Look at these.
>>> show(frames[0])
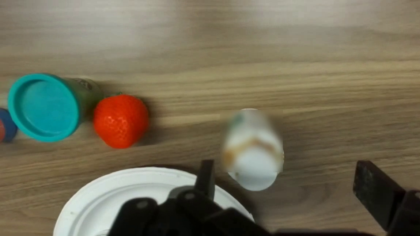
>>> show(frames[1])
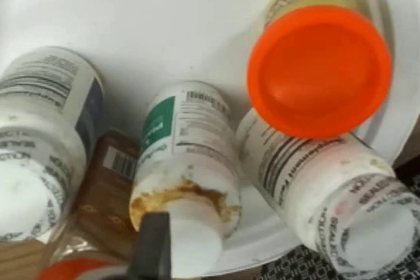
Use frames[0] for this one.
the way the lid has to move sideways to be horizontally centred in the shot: right.
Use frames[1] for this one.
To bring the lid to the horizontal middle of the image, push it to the left.
